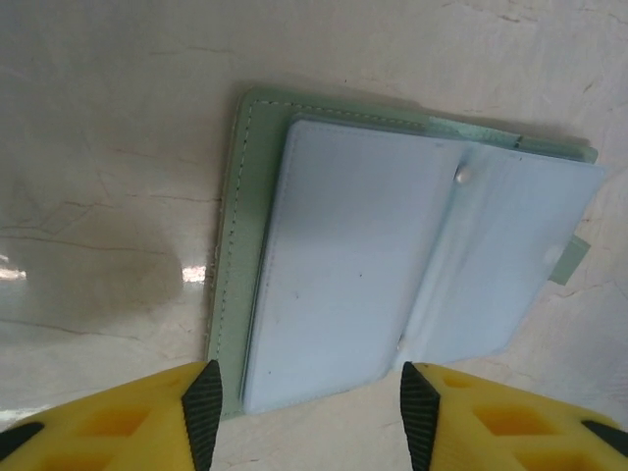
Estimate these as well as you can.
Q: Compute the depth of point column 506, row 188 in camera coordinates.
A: 13.3 centimetres
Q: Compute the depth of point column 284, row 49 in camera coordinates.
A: 8.9 centimetres
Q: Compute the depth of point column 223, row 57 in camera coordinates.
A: 8.4 centimetres
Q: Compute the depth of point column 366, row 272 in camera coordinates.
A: 12.1 centimetres
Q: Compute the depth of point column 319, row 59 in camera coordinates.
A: 9.4 centimetres
